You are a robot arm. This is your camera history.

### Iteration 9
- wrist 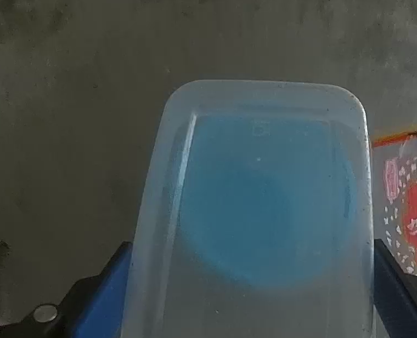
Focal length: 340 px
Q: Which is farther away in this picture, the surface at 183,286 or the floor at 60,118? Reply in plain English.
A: Probably the floor at 60,118.
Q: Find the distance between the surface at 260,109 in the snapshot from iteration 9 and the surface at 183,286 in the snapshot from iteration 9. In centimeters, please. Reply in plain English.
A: approx 7.3 centimeters

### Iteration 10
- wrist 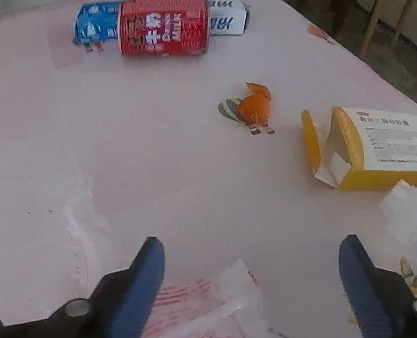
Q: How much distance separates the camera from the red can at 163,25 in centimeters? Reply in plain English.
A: The depth is 29.9 centimeters.
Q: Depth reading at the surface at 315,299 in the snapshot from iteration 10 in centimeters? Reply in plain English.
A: Its depth is about 19.0 centimeters.
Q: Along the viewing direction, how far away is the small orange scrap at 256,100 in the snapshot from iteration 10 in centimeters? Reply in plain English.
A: That's 28.7 centimeters.
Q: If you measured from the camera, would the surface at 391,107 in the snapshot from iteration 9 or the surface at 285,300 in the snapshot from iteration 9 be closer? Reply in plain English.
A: The surface at 285,300 in the snapshot from iteration 9.
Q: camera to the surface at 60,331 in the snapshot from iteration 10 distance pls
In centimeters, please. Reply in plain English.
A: Maybe 6.8 centimeters.
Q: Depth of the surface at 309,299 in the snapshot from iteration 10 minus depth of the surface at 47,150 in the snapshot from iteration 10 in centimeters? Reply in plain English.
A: Estimated -6.5 centimeters.
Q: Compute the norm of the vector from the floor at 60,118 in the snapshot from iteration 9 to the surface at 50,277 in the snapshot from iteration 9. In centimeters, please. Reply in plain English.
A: Just about 32.9 centimeters.
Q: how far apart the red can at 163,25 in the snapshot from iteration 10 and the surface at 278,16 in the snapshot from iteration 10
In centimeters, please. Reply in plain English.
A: approx 21.4 centimeters
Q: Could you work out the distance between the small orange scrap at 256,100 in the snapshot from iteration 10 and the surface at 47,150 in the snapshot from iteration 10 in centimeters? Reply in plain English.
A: Estimated: 18.2 centimeters.
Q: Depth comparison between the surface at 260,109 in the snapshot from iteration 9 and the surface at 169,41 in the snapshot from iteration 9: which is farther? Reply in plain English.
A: Looks like the surface at 169,41 in the snapshot from iteration 9.
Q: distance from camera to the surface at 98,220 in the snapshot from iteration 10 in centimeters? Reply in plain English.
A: About 21.8 centimeters from the camera.
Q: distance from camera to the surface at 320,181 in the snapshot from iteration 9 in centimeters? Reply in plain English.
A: 11.5 centimeters from the camera.
